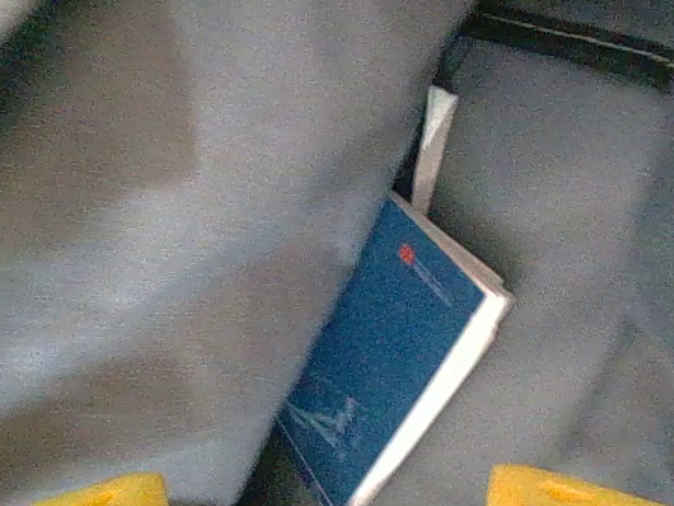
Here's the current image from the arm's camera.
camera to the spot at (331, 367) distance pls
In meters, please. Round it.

0.24 meters.

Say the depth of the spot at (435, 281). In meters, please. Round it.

0.21 meters.

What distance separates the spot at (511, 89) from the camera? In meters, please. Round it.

0.20 meters.

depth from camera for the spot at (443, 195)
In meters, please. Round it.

0.22 meters.

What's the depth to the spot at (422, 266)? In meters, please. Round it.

0.21 meters.

